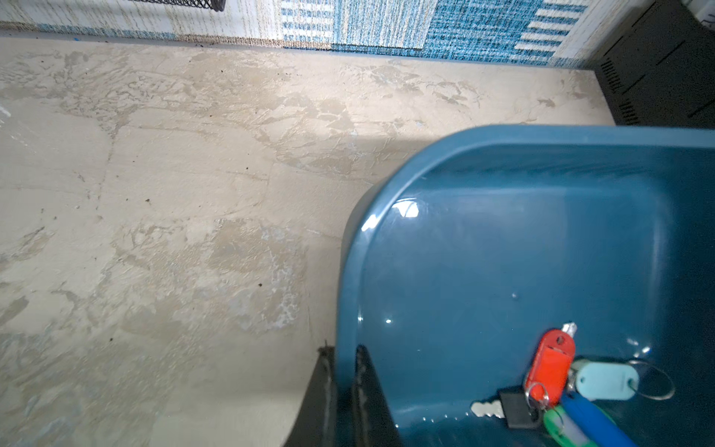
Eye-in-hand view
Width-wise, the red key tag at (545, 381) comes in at 0.8 in.
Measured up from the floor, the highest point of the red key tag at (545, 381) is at 1.4 in.
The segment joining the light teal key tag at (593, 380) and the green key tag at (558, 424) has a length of 1.3 in.
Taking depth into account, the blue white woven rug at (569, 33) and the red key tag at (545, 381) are 17.3 in apart.
